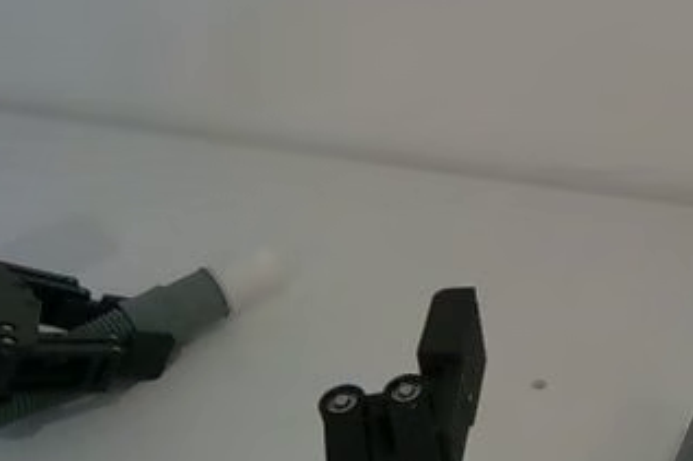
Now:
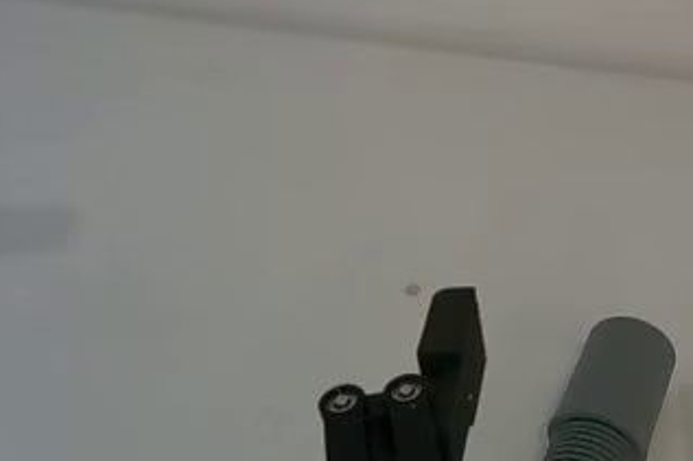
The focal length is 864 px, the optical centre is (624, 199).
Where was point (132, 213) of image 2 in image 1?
[308, 321]
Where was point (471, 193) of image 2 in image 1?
[585, 311]
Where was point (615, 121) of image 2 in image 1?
out of view
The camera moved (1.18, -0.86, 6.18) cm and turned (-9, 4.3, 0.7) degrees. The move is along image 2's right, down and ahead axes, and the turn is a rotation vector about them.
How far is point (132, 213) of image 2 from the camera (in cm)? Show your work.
Same point in image 1: (308, 321)
Lens distortion: small
Without the rotation = (308, 321) rotated by (9, -4.3, -0.7) degrees = (237, 190)
Parallax in x = 237 - 132 = 105 px
Pixels from centre = 237 - 624 = -387 px
Depth = (focal length * move right - pixels from centre * move ahead) / parallax = (864 * 1.18 - (-387) * 6.18) / 105 = (1019.52 - (-2391.66)) / 105 = 3411.18 / 105 = 32.5 cm
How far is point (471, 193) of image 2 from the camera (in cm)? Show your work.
Same point in image 1: (585, 311)
Lens distortion: small
Without the rotation = (585, 311) rotated by (9, -4.3, -0.7) degrees = (521, 176)
Parallax in x = 521 - 471 = 50 px
Pixels from centre = 521 - 624 = -103 px
Depth = (focal length * move right - pixels from centre * move ahead) / parallax = (864 * 1.18 - (-103) * 6.18) / 50 = (1019.52 - (-636.54)) / 50 = 1656.06 / 50 = 33.1 cm
